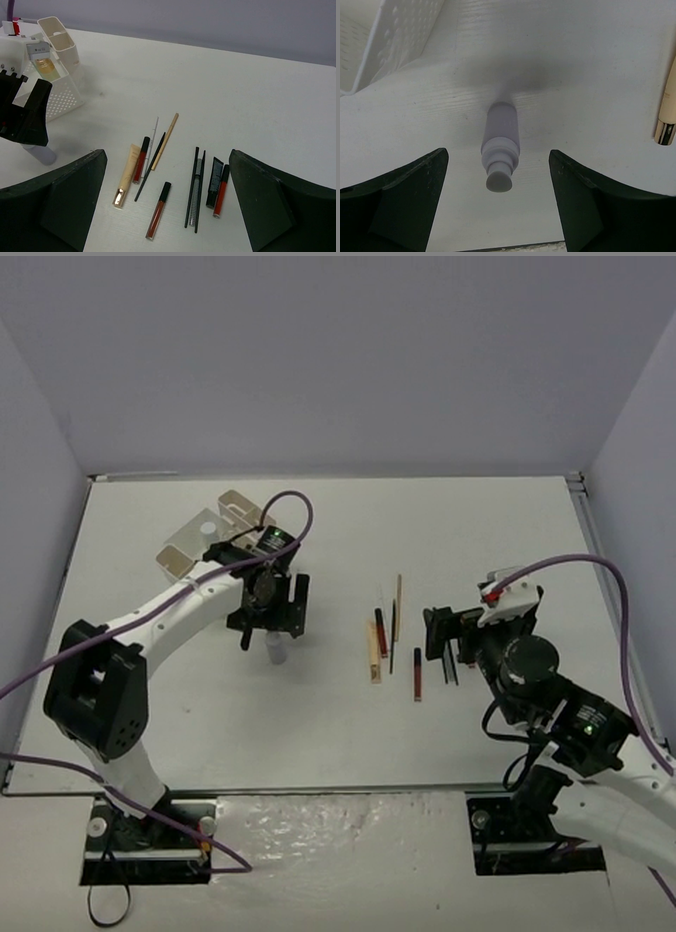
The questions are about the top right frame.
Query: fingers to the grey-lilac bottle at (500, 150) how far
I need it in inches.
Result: 0.3 inches
